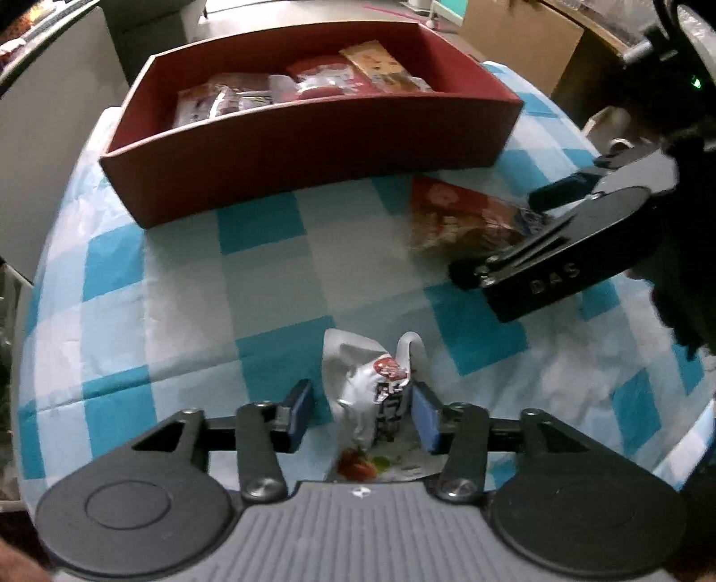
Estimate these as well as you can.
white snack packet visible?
Yes.
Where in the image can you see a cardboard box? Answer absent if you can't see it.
(515, 49)
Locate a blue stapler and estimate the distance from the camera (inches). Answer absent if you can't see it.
absent
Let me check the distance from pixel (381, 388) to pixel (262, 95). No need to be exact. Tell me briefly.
About 9 inches.
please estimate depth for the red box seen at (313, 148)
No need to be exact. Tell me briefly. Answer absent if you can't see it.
I'd say 7 inches.
